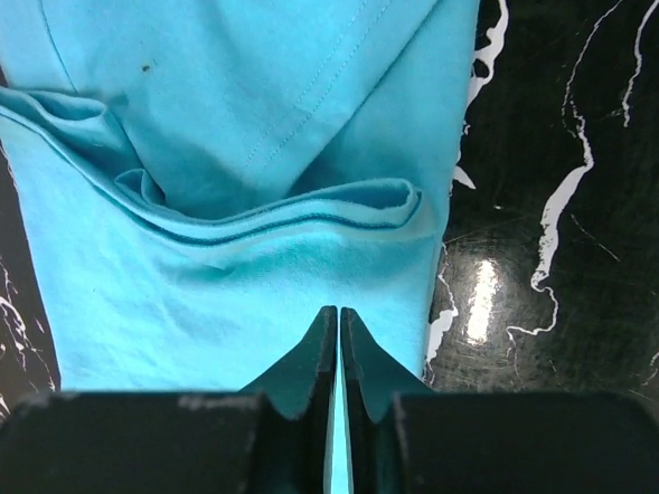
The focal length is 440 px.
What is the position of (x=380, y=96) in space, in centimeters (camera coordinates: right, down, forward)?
(1.8, -5.1, 15.0)

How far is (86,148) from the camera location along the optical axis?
7.35 inches

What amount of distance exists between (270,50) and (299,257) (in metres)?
0.075

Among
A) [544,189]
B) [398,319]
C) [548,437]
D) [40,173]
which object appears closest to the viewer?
[548,437]

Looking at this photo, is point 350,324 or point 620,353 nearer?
point 350,324

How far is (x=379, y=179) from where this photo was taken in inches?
5.78

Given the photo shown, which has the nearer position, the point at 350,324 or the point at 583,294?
the point at 350,324

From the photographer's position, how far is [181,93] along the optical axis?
16.6cm

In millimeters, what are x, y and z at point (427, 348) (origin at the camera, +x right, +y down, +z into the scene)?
(44, 45, 191)

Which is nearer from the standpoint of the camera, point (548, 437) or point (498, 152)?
point (548, 437)

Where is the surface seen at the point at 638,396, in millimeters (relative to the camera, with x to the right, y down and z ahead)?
(121, 58, 165)

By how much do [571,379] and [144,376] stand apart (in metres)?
0.224

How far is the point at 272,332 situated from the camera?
0.199m

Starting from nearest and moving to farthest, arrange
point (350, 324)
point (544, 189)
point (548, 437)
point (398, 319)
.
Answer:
1. point (548, 437)
2. point (350, 324)
3. point (544, 189)
4. point (398, 319)

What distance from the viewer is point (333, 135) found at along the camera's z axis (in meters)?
0.158

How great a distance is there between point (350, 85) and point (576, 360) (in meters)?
0.136

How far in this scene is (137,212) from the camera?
7.14 inches

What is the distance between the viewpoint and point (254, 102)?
0.525ft

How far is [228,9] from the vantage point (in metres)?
0.154

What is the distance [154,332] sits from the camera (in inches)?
9.28

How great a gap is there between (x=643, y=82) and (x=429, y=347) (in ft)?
0.404

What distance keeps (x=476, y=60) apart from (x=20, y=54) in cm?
18.4

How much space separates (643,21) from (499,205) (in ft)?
0.217
